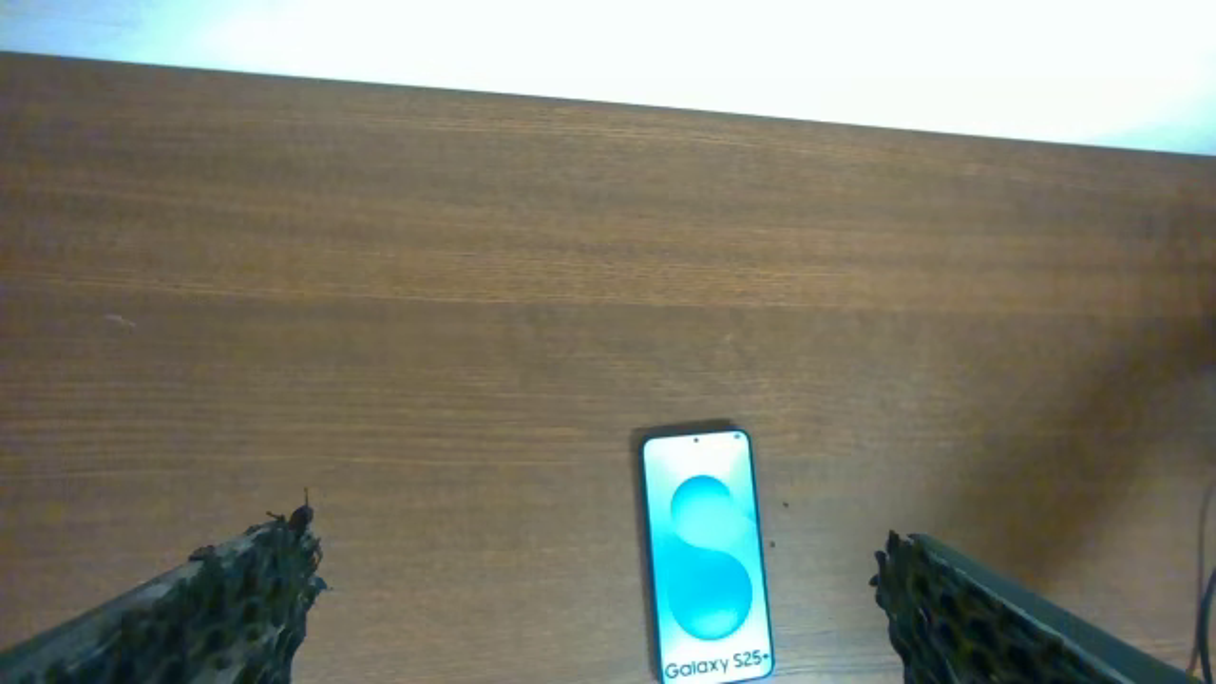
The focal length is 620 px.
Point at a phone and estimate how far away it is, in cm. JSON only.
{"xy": [698, 474], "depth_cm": 40.3}
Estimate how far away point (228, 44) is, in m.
0.374
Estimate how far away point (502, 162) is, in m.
0.422
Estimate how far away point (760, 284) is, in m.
0.445
